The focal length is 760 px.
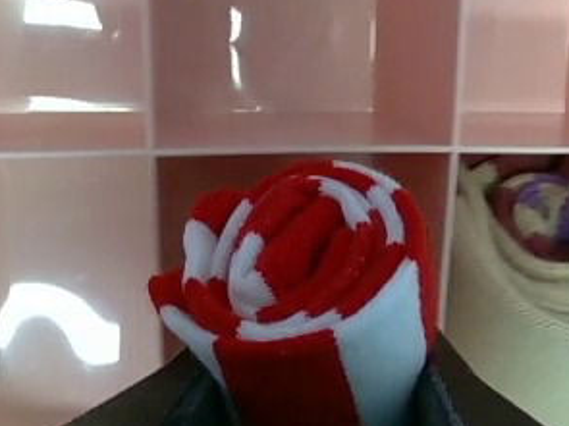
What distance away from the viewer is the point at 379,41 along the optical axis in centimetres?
20.3

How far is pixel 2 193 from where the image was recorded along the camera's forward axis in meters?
0.200

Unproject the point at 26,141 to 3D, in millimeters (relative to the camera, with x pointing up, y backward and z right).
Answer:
(14, -153, -50)

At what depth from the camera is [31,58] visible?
195mm

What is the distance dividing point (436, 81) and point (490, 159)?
3.3cm

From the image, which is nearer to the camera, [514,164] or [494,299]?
[494,299]

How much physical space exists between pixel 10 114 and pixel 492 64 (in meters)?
0.129

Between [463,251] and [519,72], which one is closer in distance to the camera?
[463,251]

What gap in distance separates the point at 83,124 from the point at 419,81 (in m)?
0.078

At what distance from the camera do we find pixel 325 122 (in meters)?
0.190

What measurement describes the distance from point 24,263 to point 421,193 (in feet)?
0.353

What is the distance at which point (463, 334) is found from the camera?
0.544 feet

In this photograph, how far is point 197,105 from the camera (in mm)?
203

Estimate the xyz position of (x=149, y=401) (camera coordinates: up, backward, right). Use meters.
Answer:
(-0.024, -0.098, -0.017)

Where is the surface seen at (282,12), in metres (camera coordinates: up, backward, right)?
(0.052, -0.201, 0.000)

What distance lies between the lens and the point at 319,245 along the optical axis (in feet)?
0.354

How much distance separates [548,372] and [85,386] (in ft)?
0.415

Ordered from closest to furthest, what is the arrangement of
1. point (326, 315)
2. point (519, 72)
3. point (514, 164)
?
point (326, 315) → point (514, 164) → point (519, 72)

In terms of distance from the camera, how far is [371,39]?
8.07 inches

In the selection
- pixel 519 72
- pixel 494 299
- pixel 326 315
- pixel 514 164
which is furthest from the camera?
pixel 519 72

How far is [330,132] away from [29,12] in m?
0.080

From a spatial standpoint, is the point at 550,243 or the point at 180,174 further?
the point at 180,174

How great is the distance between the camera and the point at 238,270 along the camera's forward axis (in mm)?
106
